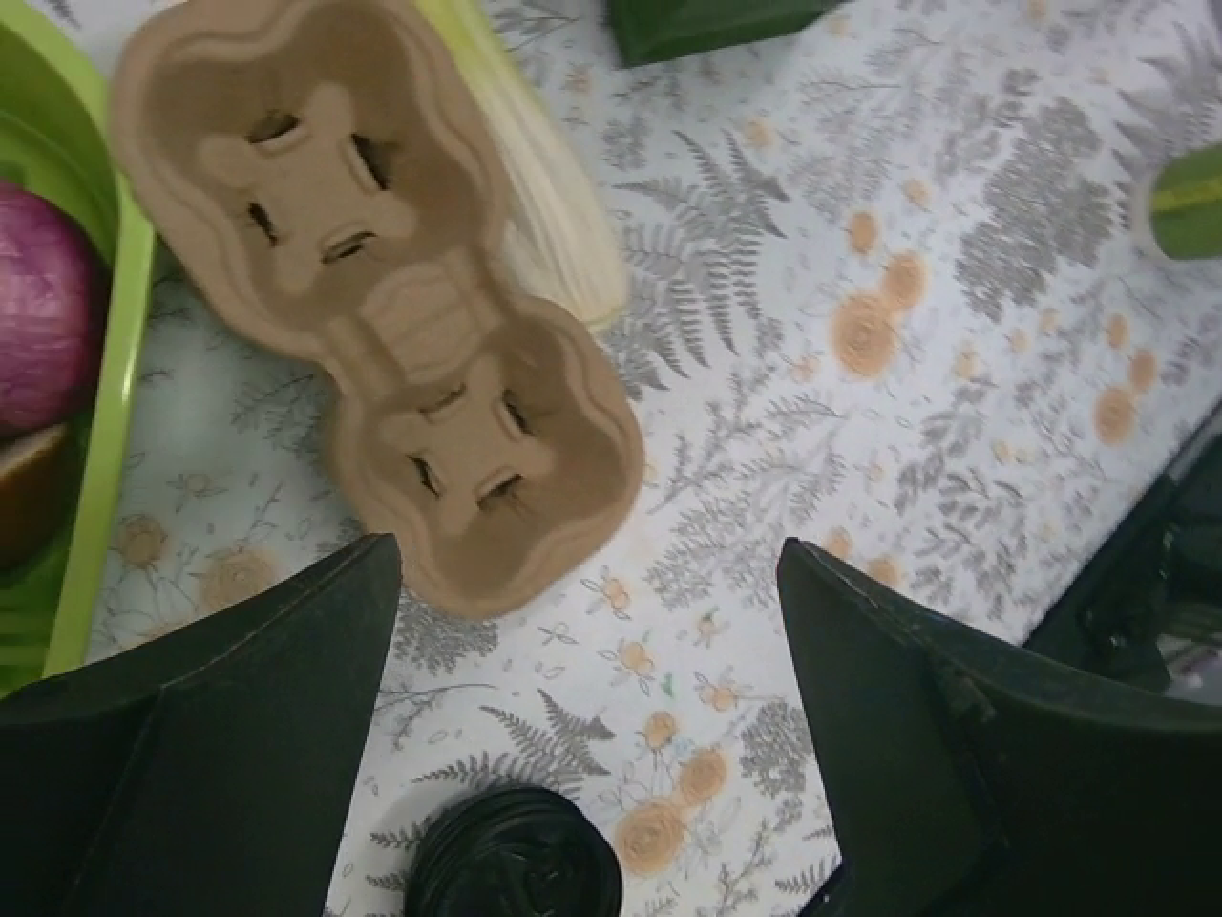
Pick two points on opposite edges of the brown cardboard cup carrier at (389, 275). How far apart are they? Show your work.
True size ≈ 9.2 cm
Edges: (279, 351), (509, 193)
Size in the image = √((509 − 279)² + (351 − 193)²) = 279 px
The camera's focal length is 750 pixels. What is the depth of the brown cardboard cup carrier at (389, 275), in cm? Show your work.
Depth = focal length × true size / size in the image = 750 × 9.2 / 279 = 24.7 cm
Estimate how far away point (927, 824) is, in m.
0.08
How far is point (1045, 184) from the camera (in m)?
0.46
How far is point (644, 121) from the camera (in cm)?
35.2
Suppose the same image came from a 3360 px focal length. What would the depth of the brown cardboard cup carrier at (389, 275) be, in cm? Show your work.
Depth = focal length × true size / size in the image = 3360 × 9.2 / 279 = 110.8 cm
